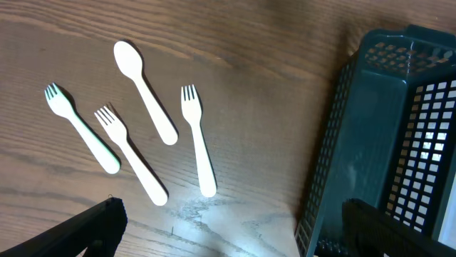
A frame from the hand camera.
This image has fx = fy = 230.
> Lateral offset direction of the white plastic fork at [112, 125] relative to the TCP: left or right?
left
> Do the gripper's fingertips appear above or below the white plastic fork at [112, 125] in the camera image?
below
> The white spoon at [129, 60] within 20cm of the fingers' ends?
no
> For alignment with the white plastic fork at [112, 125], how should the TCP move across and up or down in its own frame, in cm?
16.7cm left, 6.8cm down
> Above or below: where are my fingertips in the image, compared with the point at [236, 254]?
above
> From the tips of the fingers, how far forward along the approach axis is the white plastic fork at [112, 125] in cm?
~22.7cm
